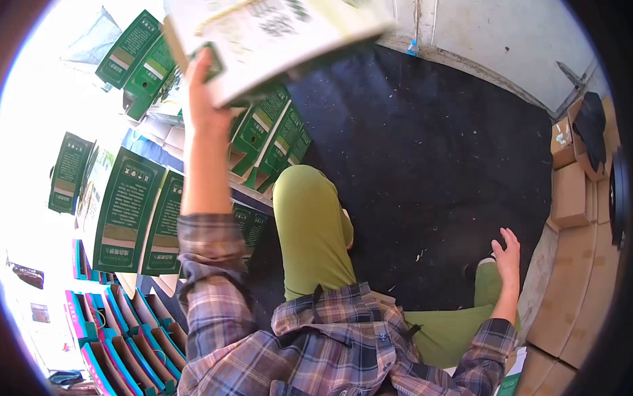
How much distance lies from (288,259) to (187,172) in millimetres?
278

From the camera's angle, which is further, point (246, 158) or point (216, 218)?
point (246, 158)

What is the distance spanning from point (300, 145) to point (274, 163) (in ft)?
0.635

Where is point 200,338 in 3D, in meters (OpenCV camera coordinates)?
(-0.118, 0.145, 0.153)

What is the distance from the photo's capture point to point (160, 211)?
37.4 cm

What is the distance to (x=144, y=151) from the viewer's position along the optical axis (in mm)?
1394

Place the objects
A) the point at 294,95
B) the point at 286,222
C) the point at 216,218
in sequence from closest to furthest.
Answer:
the point at 216,218 < the point at 286,222 < the point at 294,95

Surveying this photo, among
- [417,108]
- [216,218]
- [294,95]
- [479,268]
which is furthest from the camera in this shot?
[294,95]

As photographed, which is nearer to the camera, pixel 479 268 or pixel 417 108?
pixel 479 268

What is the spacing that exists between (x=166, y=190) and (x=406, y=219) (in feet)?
2.530

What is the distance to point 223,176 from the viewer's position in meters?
0.257

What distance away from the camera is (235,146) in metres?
0.522

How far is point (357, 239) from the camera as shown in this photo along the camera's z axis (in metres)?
0.768

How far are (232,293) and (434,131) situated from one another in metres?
0.917

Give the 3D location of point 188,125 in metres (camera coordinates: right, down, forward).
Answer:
(-0.157, -0.089, 0.209)

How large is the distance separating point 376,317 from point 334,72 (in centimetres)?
109.6

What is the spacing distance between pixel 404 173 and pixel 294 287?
59.8 centimetres

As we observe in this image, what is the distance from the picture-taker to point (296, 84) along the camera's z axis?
3.383 ft

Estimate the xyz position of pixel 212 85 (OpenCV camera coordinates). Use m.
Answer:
(-0.125, -0.137, 0.203)

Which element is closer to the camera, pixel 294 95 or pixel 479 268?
pixel 479 268

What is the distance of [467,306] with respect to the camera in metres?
0.574

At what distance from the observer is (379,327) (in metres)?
0.280

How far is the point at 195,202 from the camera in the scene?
0.243 m
